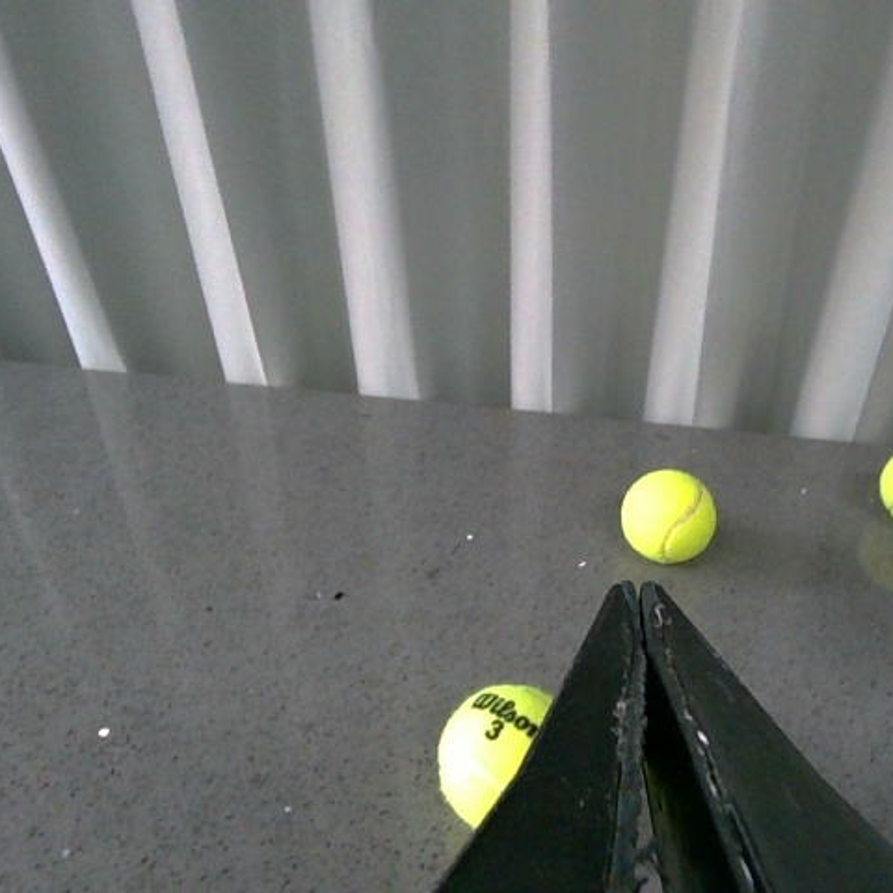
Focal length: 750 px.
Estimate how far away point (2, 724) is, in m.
0.400
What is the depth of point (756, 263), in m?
0.637
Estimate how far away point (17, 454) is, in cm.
63.1
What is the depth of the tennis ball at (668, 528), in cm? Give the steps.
Physical size ≈ 6.5 cm
Endpoints: (668, 469), (668, 562)
Size in pixels = 562 - 469 = 93 px
Depth = focal length · physical size / size in pixels = 750 · 6.5 / 93 = 52.4 cm
